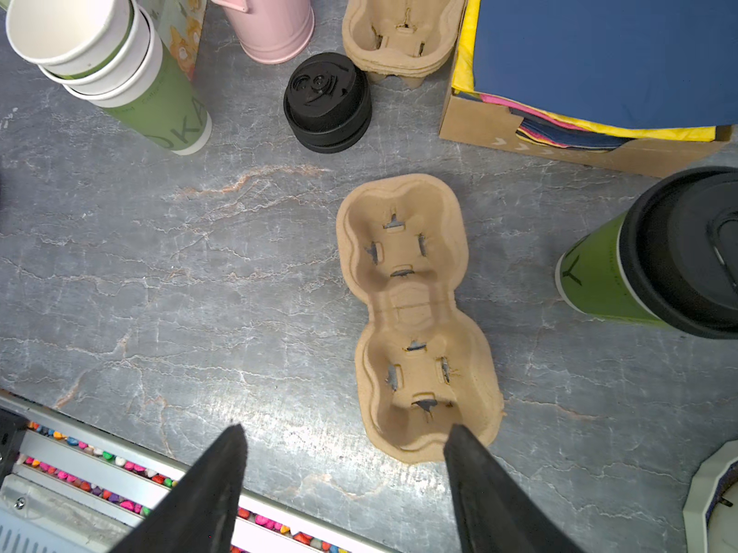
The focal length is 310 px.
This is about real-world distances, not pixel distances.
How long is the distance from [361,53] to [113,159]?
0.310m

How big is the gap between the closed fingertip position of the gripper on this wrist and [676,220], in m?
0.201

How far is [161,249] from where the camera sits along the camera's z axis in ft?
1.055

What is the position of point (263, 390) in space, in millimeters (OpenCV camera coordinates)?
(-102, 102, 294)

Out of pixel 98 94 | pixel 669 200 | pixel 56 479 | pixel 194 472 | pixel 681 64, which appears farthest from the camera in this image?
pixel 56 479

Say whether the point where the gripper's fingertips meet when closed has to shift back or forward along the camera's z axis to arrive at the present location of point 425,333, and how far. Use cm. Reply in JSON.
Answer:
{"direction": "forward", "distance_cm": 17.1}

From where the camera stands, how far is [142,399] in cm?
30.0

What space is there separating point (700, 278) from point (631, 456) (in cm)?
17.5

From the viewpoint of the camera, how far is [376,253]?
30.7 centimetres

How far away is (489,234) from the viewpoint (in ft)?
1.000

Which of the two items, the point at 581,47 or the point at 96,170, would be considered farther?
the point at 96,170

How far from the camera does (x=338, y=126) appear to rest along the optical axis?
29.6 centimetres

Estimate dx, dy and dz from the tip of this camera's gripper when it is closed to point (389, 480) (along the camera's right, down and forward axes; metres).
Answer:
(0.025, 0.119, 0.183)

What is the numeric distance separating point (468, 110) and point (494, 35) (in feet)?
0.221

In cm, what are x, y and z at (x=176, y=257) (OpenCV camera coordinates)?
(-20.9, -2.0, 31.9)

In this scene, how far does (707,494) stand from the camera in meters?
0.250

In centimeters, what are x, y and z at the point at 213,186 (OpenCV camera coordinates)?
(-17.3, -9.3, 32.8)

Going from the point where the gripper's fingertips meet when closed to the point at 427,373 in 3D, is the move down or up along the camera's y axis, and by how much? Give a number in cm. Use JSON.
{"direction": "down", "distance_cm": 3.4}

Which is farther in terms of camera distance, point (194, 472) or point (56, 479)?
point (56, 479)

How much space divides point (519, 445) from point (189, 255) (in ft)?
1.171

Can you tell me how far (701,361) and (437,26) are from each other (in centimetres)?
35.2

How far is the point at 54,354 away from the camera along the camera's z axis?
312 mm

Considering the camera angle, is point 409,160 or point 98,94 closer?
point 98,94

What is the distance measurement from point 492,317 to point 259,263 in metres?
0.230

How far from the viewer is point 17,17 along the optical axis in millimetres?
197

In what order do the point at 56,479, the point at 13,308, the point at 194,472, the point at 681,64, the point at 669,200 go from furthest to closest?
the point at 13,308
the point at 56,479
the point at 681,64
the point at 669,200
the point at 194,472

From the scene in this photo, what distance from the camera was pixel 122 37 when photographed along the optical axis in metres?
0.207
